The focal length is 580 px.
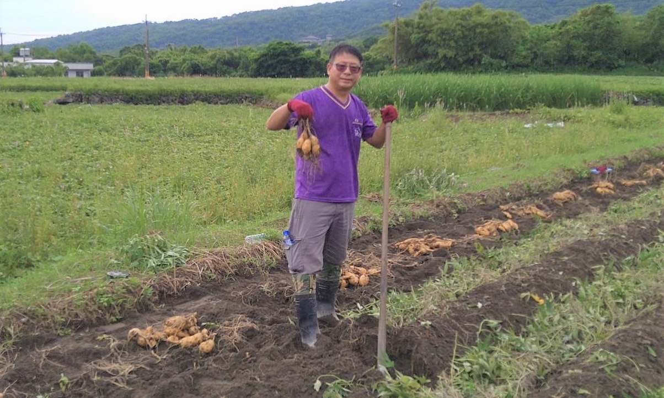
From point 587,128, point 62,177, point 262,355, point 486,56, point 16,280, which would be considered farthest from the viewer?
point 486,56

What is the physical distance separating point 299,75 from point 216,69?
33.4ft

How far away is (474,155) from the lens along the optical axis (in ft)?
34.7

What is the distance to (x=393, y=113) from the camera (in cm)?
346

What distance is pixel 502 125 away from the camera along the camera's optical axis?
1459 centimetres

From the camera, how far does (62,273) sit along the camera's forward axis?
4496 millimetres

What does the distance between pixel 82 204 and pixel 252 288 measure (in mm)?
2941

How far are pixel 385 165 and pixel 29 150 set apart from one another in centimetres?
845

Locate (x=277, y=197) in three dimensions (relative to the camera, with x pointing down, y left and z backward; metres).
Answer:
(-0.02, 0.66, -7.04)

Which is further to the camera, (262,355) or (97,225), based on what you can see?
(97,225)

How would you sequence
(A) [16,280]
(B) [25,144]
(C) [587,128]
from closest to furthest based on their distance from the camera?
(A) [16,280]
(B) [25,144]
(C) [587,128]

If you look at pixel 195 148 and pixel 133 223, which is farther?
pixel 195 148

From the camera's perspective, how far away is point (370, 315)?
410 centimetres

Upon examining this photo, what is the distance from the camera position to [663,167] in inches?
388

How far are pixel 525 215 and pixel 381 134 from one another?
3703 millimetres

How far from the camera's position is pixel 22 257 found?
500 centimetres

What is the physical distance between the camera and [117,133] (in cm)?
1221

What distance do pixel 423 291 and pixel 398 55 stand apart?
139ft

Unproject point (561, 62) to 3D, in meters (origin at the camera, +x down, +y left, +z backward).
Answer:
(-9.74, -16.29, -41.38)

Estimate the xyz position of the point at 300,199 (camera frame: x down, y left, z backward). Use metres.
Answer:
(0.00, 0.19, -3.50)

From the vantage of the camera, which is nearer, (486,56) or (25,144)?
(25,144)

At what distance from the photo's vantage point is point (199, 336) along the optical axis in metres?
3.70

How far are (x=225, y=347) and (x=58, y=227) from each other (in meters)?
2.86
